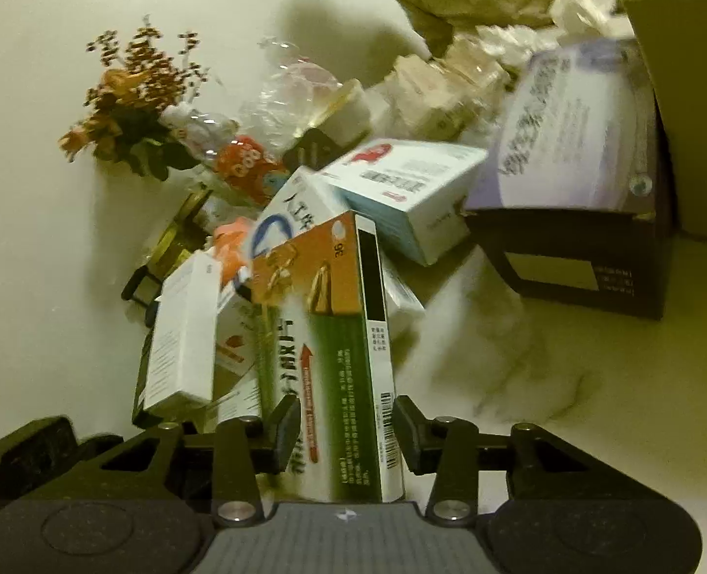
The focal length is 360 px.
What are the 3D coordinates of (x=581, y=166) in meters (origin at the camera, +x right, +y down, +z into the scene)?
(0.081, -0.045, 0.108)

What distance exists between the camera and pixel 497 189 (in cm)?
13.3

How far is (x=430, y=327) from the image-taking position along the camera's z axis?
0.210m

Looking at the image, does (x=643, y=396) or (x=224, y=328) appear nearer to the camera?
(x=643, y=396)

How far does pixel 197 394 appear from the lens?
23.9 centimetres

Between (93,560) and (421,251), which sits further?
(421,251)

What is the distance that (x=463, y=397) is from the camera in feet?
0.553

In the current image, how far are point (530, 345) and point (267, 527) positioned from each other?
0.484 ft

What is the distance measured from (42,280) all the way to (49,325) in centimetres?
8.4

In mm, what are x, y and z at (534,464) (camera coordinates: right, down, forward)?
(39, 37, 64)

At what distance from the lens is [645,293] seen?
106 mm

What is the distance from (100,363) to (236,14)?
0.733 m

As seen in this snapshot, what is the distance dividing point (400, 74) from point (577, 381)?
36.3cm

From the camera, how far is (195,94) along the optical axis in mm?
509

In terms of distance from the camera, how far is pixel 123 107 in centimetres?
40.1

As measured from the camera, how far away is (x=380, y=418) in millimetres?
125

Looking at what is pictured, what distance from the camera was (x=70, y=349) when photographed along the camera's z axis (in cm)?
51.8

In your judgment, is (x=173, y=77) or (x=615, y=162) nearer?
(x=615, y=162)

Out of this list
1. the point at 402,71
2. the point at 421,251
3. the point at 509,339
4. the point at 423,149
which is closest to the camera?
the point at 509,339

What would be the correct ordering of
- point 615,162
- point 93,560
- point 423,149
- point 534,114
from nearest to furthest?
point 93,560 < point 615,162 < point 534,114 < point 423,149

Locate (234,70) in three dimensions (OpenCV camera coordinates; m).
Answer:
(-0.221, -0.416, 0.579)

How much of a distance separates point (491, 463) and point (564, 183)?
0.095m

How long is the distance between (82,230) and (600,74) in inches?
27.09
